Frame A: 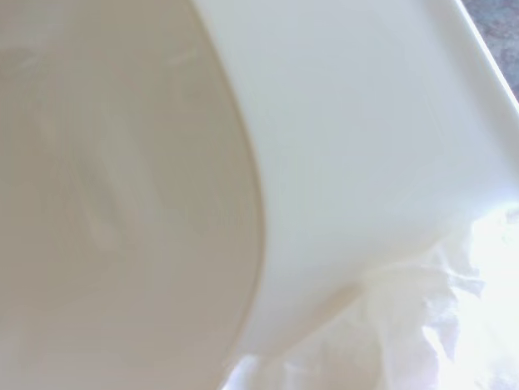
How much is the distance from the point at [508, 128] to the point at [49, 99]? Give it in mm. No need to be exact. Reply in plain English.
225 mm
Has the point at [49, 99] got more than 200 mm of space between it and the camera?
yep
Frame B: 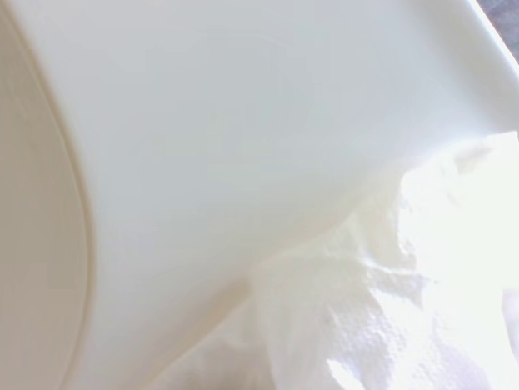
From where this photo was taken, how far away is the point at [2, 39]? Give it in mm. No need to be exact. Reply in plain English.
Its depth is about 149 mm.
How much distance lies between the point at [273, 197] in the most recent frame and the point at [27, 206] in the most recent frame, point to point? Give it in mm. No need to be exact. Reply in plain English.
Roughly 74 mm in a straight line.
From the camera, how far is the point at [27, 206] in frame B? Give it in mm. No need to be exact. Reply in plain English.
It's 151 mm away.
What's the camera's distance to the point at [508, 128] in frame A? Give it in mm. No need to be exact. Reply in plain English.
I'd say 246 mm.
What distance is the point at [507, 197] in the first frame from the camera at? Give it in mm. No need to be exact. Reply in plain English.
245 mm or so.
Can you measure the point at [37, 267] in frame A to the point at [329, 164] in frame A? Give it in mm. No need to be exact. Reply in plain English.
~150 mm
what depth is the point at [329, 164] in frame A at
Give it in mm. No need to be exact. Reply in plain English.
It's 240 mm away.
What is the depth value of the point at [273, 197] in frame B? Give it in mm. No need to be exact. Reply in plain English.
Looks like 156 mm.
